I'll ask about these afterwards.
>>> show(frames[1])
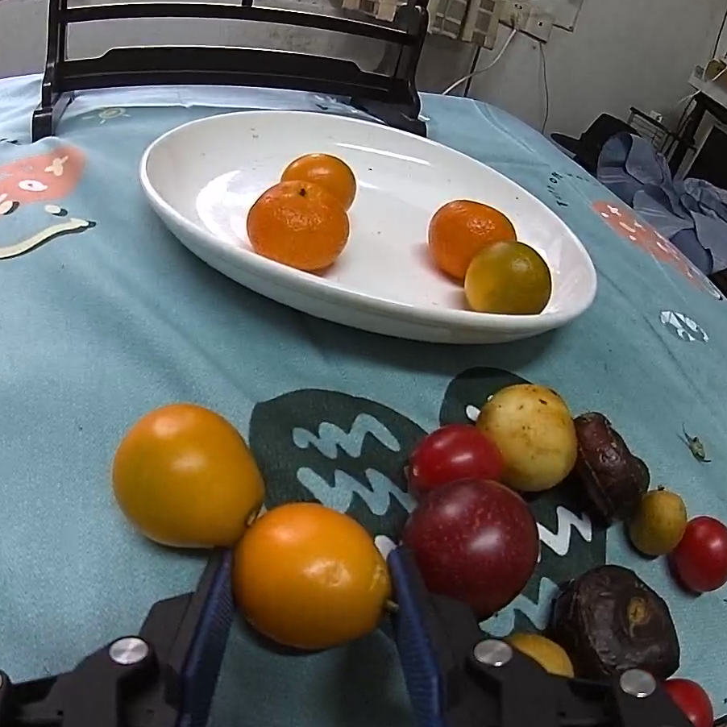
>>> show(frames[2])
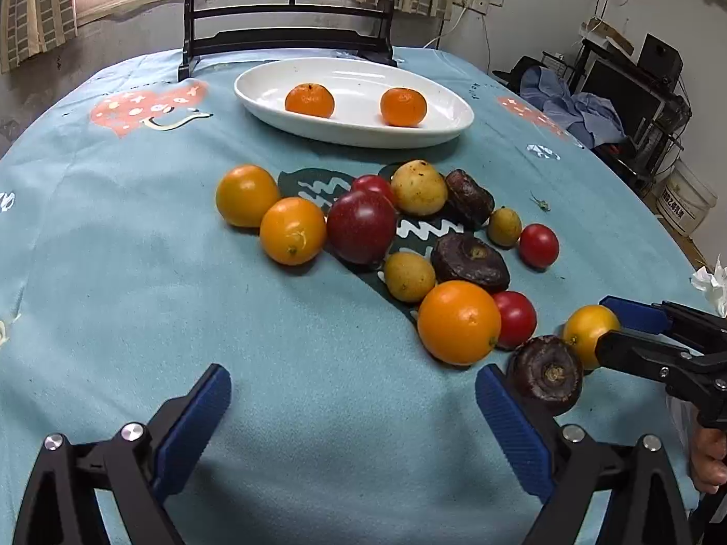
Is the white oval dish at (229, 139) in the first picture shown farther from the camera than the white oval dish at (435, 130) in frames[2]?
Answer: Yes
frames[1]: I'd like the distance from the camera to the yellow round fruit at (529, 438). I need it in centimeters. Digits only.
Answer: 15.2
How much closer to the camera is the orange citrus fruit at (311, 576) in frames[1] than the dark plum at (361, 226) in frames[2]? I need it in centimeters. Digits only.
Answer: 5.4
